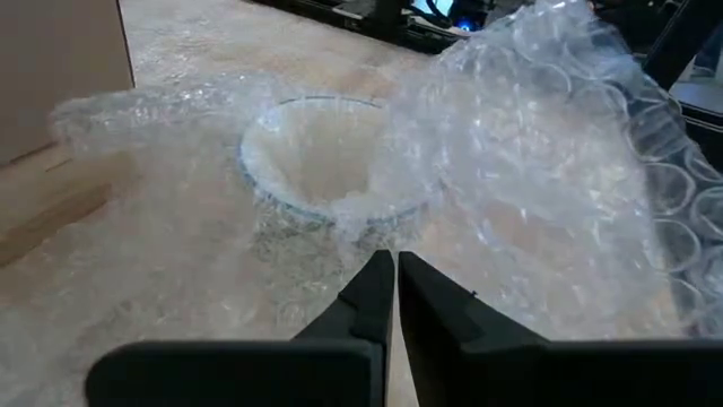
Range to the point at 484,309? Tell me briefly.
The point at 484,309 appears at a camera distance of 70 millimetres.
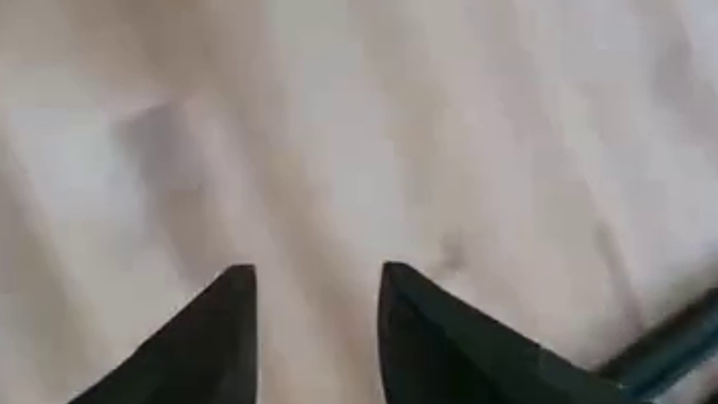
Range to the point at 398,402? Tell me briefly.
The point at 398,402 appears at a camera distance of 95 millimetres.
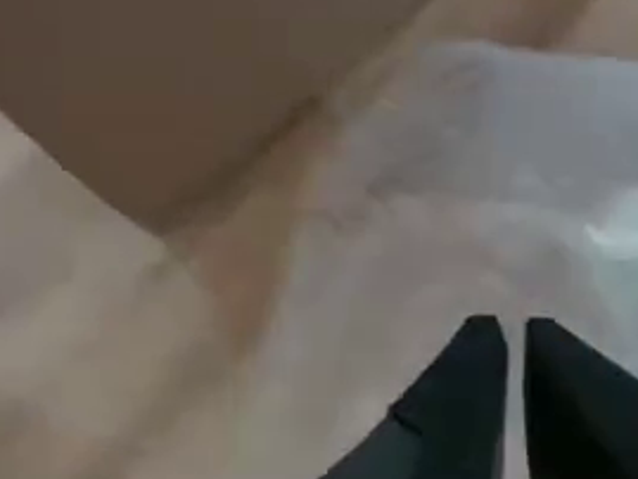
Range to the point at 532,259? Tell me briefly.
The point at 532,259 appears at a camera distance of 278 millimetres.
